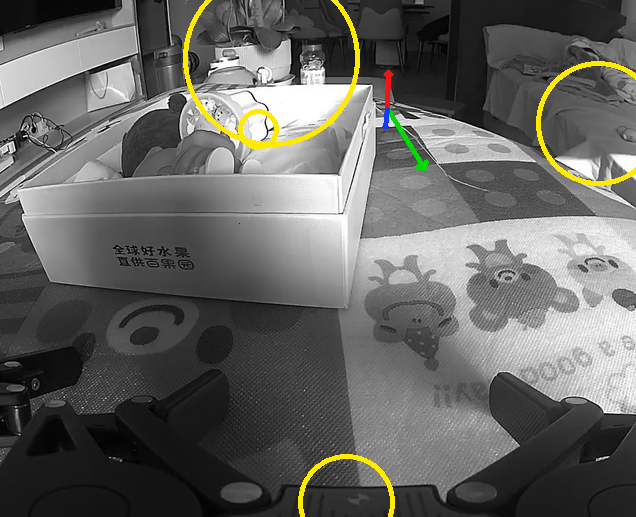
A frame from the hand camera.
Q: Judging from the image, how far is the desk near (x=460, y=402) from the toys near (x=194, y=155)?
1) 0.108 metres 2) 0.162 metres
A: 2
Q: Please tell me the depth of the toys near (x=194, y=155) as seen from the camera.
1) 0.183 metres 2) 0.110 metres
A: 1
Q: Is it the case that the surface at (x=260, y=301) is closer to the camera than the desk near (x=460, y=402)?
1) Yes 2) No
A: 2
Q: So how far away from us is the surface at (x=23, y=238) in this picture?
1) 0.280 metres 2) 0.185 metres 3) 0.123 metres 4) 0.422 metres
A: 1
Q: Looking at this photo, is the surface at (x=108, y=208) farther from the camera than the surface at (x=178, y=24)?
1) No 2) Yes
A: 1
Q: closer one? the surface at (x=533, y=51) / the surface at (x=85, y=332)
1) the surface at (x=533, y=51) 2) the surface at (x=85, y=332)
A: 2
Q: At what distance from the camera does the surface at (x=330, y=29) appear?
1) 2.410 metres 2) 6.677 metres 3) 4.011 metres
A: 3
